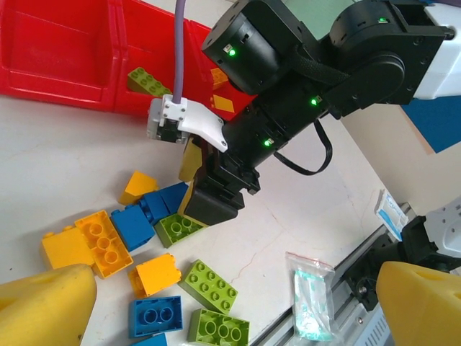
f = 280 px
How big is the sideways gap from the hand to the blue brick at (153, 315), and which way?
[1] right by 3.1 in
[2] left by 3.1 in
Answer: 2
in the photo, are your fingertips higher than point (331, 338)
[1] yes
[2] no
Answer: 1
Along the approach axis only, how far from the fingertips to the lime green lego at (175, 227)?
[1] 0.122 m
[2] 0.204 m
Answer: 2
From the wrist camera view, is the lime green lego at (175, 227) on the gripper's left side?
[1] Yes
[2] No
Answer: 1
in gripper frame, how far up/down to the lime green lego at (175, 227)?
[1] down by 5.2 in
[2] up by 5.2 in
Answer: 1
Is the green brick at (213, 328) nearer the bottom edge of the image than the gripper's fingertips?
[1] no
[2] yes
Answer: 2
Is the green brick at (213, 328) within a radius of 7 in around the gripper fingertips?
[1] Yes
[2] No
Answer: 2
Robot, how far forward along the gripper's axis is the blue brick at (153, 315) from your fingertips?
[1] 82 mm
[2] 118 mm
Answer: 2
